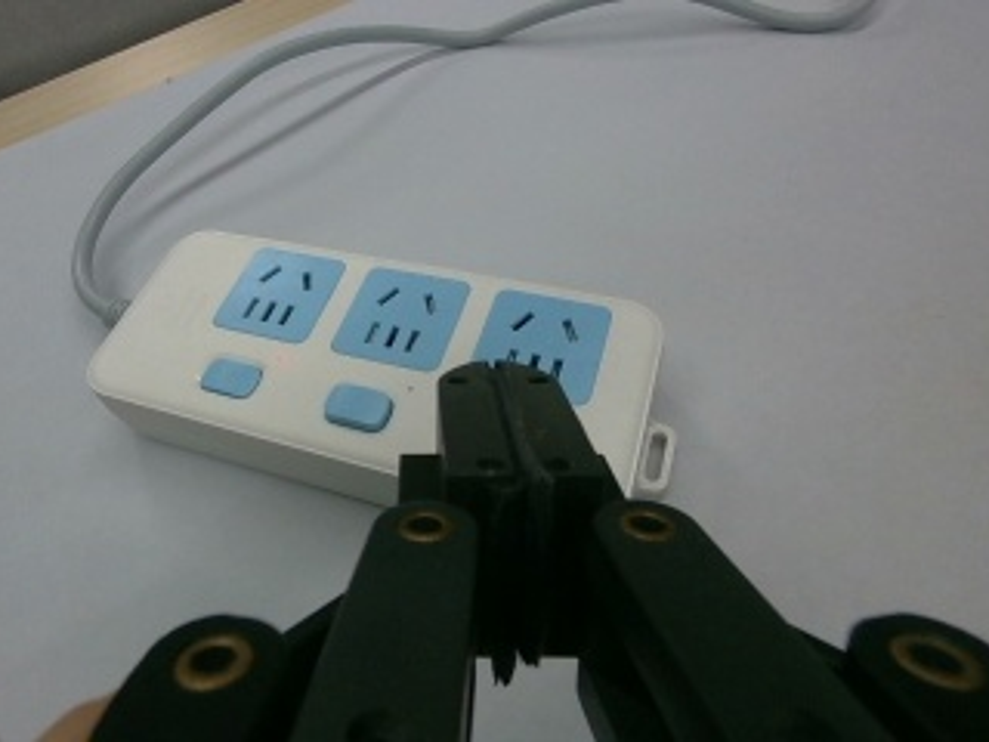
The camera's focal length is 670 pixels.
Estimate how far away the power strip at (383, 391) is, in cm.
20.9
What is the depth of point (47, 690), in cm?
18.2
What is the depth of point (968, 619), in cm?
16.3
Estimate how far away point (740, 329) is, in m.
0.219
